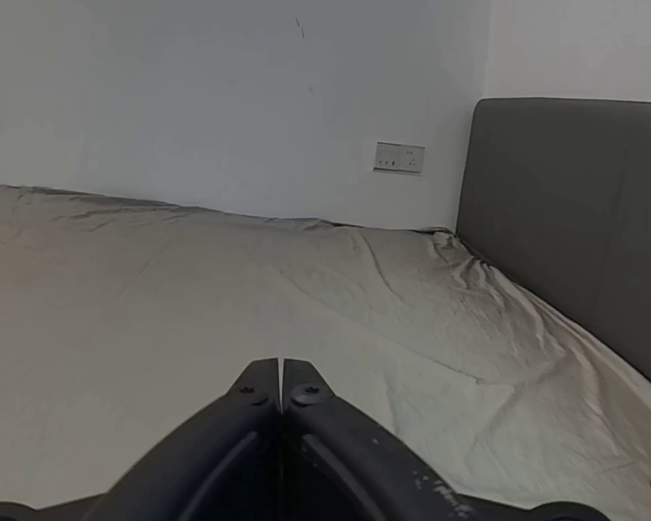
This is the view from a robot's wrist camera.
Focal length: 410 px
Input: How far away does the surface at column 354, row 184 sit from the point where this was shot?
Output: It's roughly 140.5cm from the lens.
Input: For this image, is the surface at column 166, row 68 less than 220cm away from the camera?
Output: Yes.
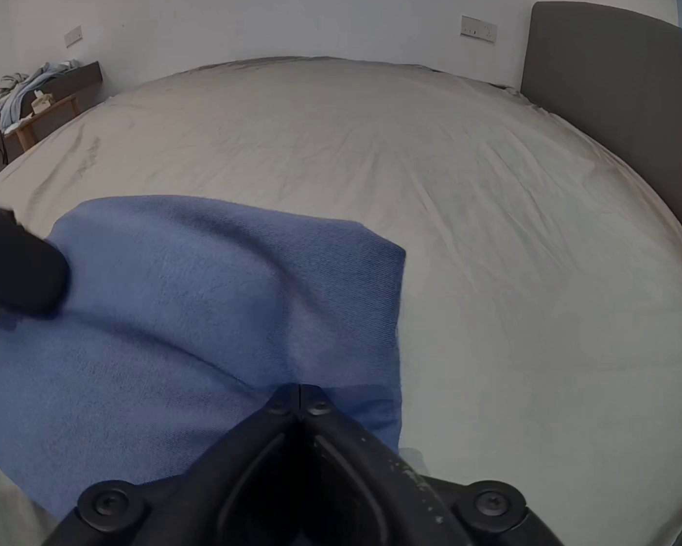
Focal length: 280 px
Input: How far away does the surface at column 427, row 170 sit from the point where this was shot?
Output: It's roughly 26.7cm from the lens.
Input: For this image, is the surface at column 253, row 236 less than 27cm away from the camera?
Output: Yes.
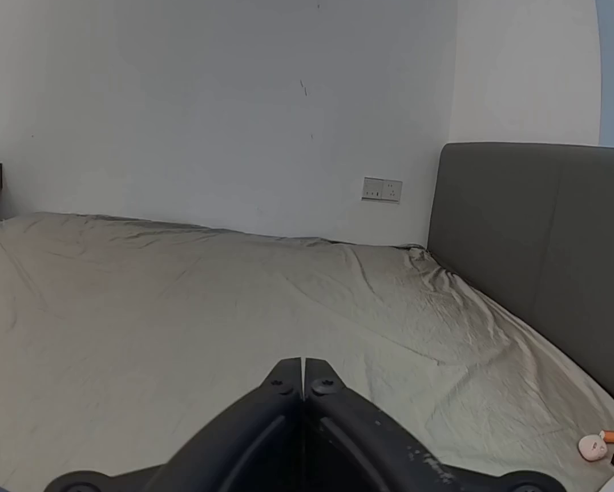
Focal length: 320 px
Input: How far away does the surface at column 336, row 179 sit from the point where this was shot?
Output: It's roughly 137.4cm from the lens.
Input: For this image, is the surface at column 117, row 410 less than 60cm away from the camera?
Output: Yes.
